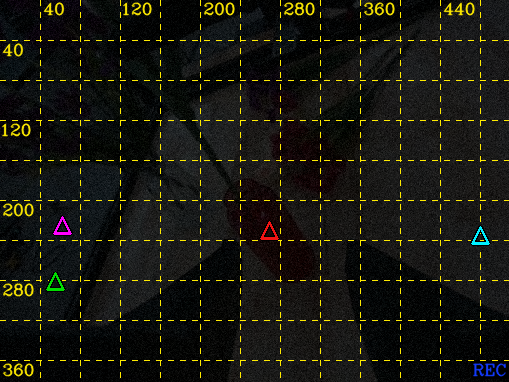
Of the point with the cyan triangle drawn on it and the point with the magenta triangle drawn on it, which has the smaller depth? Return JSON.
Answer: {"answer": "point with the cyan triangle drawn on it"}
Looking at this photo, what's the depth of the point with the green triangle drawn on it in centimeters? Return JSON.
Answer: {"answer_cm": 203.1}
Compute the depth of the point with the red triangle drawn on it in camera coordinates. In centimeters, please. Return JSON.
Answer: {"answer_cm": 31.4}
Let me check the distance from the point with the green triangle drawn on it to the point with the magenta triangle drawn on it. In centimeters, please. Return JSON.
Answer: {"answer_cm": 48.5}
